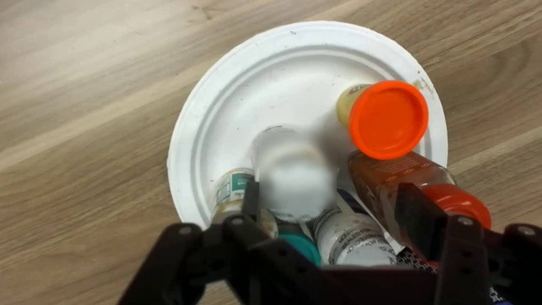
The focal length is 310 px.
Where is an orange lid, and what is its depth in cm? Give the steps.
Pixel: (388, 119)
Edges: (388, 80), (388, 159)
Apparent span = 159 - 80 = 79 px
True span ≈ 4.9 cm
Distance from the camera = focal length × true span / apparent span = 310 × 4.9 / 79 = 19.2 cm
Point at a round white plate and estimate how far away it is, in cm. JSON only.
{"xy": [275, 83], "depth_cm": 23.4}
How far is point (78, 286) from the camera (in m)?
0.270
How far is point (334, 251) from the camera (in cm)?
19.5
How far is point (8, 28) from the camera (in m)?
0.213
